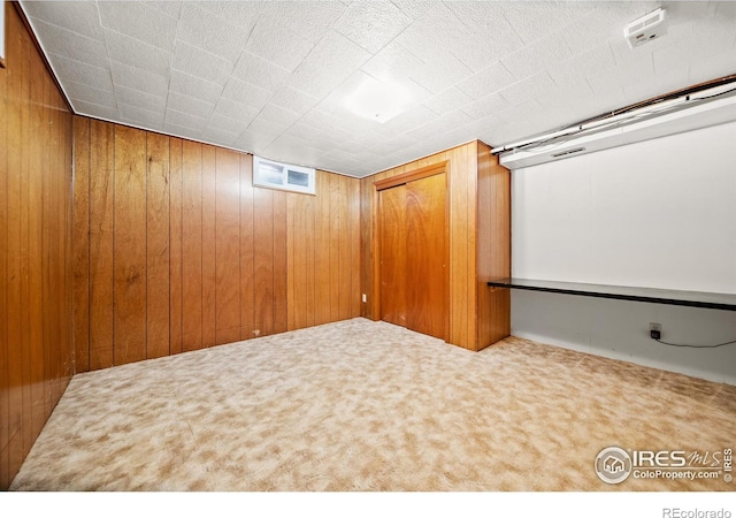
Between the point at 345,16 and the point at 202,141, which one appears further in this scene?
the point at 202,141

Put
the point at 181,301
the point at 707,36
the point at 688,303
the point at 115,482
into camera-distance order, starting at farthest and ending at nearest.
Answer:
the point at 181,301 > the point at 688,303 > the point at 707,36 > the point at 115,482

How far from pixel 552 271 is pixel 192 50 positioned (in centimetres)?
401

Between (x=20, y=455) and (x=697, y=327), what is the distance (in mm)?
4874

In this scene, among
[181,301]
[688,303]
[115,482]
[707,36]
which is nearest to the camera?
[115,482]

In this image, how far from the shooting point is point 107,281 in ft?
8.88

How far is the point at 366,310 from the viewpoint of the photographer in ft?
15.5

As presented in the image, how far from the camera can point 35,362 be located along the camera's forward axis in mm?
1674

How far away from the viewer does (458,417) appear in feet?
6.21

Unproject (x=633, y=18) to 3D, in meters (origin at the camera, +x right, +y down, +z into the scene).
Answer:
(1.44, -1.31, 1.50)

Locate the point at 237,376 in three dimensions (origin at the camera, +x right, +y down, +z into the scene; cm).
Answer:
(-120, 108, 253)

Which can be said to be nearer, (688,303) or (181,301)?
(688,303)

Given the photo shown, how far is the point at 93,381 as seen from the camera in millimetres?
2436

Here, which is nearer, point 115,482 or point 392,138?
point 115,482

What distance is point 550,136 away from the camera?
2871mm

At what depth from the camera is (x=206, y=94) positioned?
2.25m

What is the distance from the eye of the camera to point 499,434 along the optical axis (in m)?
1.71

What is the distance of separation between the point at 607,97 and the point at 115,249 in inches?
184

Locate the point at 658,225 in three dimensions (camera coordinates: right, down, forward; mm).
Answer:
(2795, -327, 2654)

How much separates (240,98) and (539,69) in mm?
2301

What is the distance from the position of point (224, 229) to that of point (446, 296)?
2.88m

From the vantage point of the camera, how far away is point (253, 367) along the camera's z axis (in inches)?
107

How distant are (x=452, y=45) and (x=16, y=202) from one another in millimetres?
2619
